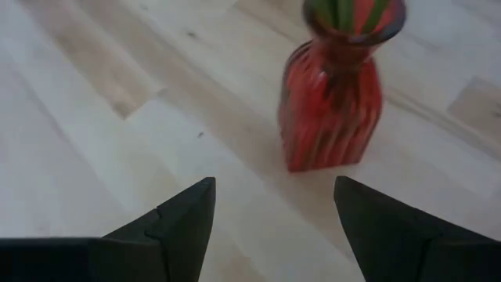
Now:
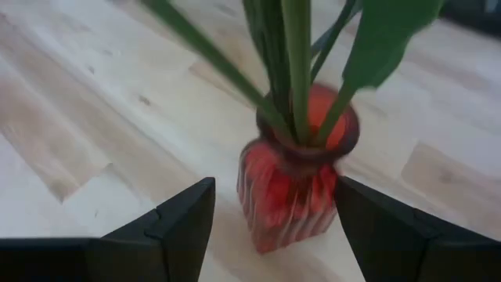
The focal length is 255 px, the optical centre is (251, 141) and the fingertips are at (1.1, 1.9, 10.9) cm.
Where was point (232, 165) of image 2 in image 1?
[272, 90]
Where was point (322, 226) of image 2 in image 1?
[355, 153]
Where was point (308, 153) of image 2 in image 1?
[356, 38]
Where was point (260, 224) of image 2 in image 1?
[295, 140]
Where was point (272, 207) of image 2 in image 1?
[308, 117]
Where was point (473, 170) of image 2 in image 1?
out of view
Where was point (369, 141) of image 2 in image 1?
[415, 75]
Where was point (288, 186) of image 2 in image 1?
[326, 88]
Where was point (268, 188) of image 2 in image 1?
[307, 95]
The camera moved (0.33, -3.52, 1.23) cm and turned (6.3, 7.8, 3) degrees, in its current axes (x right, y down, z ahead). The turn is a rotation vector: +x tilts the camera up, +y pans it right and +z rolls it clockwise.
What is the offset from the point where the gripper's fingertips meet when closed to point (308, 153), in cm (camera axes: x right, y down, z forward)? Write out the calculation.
Match in image 1: (356, 38)
Lens distortion: small
Corrected for the turn = (356, 38) rotated by (-6.3, -7.8, -3) degrees = (310, 69)
Disparity in y = 69 - 153 = -84 px
Pixels from centre = 69 - 141 = -72 px
Depth = (focal length * move down - pixels from centre * move ahead) / disparity = (255 * (-3.52) - (-72) * 1.23) / (-84) = (-897.6 - (-88.56)) / (-84) = -809.04 / (-84) = 9.6 cm
Right of the camera = (x - centre x) * depth / focal length = (308 - 251) * 9.6 / 255 = 2.1 cm
Down from the camera = (y - centre y) * depth / focal length = (153 - 141) * 9.6 / 255 = 0.5 cm
Offset = (right, down, depth) - fingertips = (2.1, 0.5, 9.6) - (1.1, 1.9, 10.9) = (1.0, -1.4, -1.3) cm
If I closed now, would that point be between the fingertips? maybe
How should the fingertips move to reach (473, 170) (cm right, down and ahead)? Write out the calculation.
Match in image 1: out of view, so can't triangulate
Depth by eye ~ 19.9 cm
Right of the camera ~ 17.6 cm
Down from the camera ~ 2.2 cm
Offset = (right, down, depth) - fingertips = (17.6, 2.2, 19.9) - (1.1, 1.9, 10.9) = (16.5, 0.3, 9.0) cm
If I closed now, would that point be between the fingertips? no
